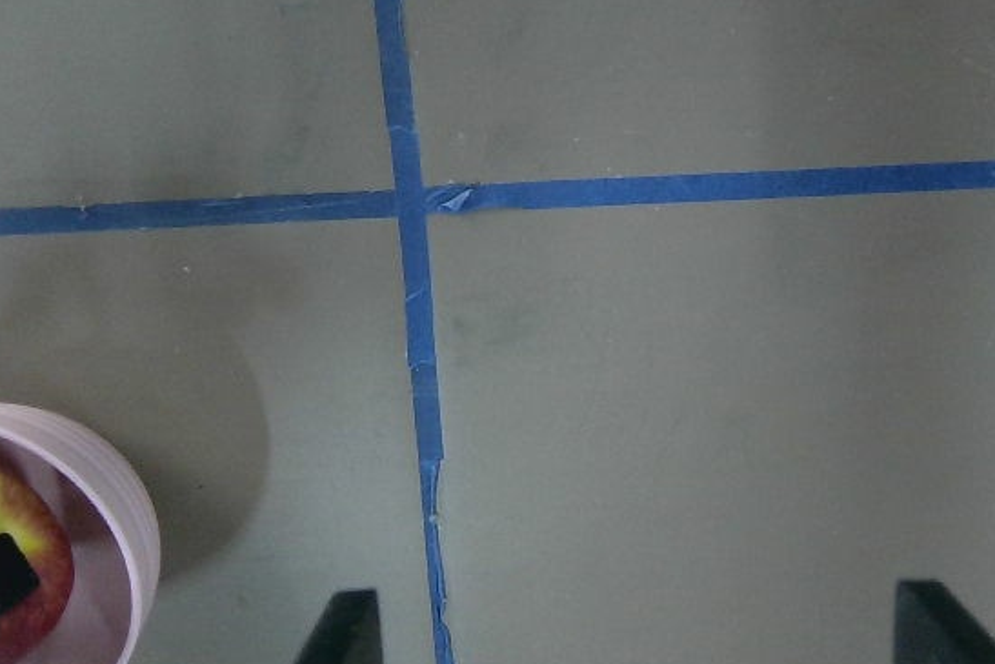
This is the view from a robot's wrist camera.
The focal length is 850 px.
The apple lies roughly 22.8 centimetres from the fingertips.
